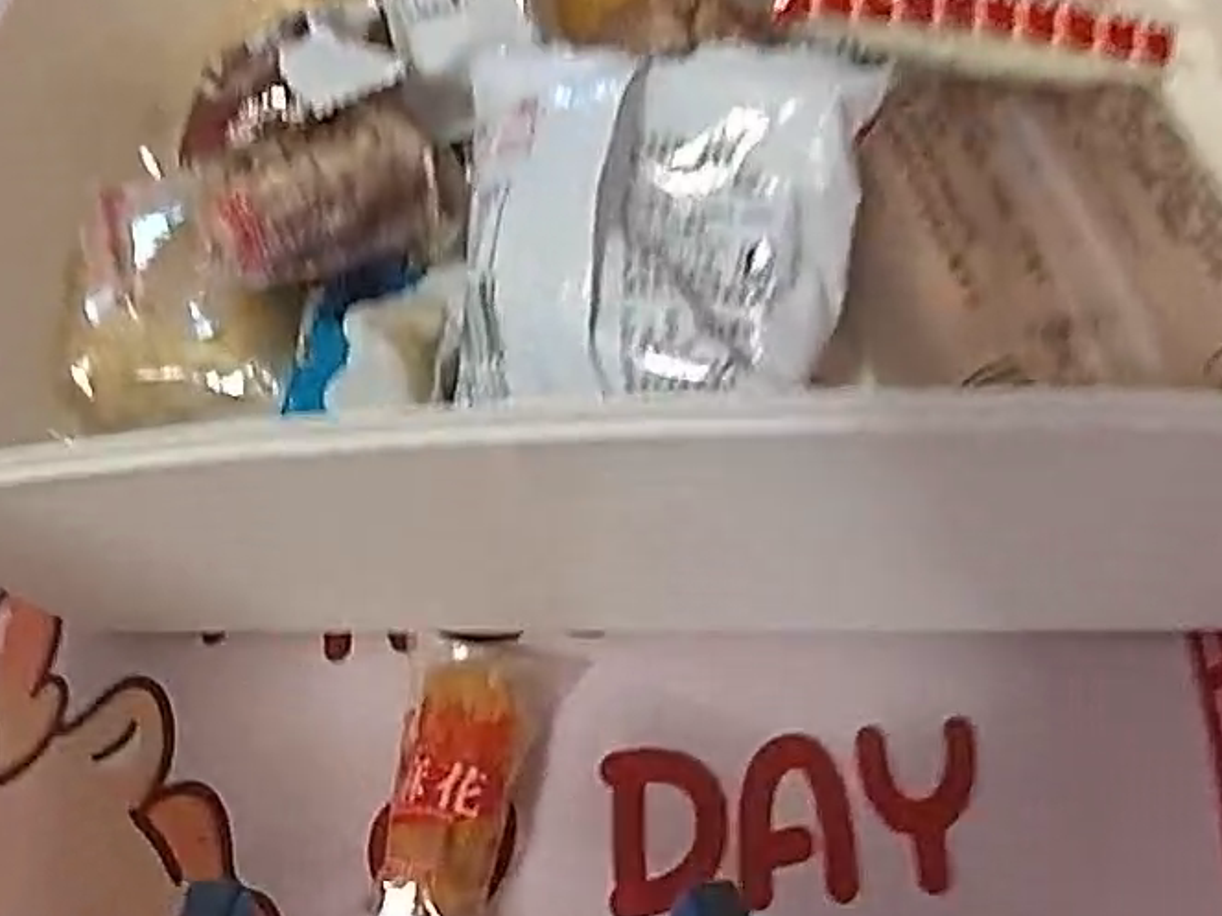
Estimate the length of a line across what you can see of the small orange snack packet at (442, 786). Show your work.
Real size ~ 2.2 cm
Edges: (397, 776), (519, 805)
Size in pixels = sqrt((519 - 397)**2 + (805 - 776)**2) = 125 px
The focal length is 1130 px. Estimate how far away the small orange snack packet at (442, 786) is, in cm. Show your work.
Depth = focal length * real size / size in pixels = 1130 * 2.2 / 125 = 19.9 cm
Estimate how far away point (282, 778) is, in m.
0.23
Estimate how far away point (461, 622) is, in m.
0.22
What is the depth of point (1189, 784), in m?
0.17
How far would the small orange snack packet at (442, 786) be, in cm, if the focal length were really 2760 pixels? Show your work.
Depth = focal length * real size / size in pixels = 2760 * 2.2 / 125 = 48.6 cm
